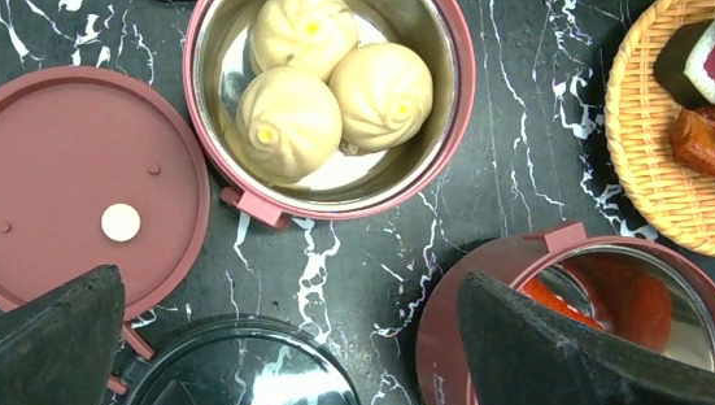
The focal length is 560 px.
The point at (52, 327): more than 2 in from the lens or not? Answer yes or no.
yes
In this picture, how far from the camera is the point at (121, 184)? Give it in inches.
around 12.0 in
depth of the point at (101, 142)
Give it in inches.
around 11.9 in
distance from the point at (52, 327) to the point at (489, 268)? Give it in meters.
around 0.224 m
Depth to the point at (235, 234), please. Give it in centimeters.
around 32.4 cm
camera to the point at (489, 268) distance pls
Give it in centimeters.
around 28.7 cm
